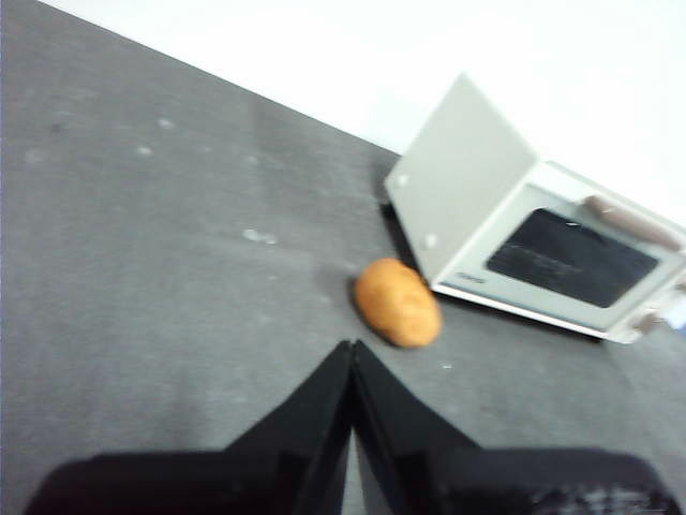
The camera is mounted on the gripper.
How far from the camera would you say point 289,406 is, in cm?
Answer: Seen from the camera, point 289,406 lies at a depth of 9.3 cm.
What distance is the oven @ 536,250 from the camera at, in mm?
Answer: The z-distance from the camera to the oven @ 536,250 is 510 mm.
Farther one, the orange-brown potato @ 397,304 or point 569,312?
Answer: Comparing the orange-brown potato @ 397,304 with point 569,312, the object at greater depth is point 569,312.
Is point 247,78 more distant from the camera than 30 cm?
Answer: yes
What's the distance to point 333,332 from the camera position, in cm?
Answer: Measured from the camera, point 333,332 is 42.8 cm away.
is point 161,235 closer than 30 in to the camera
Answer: yes
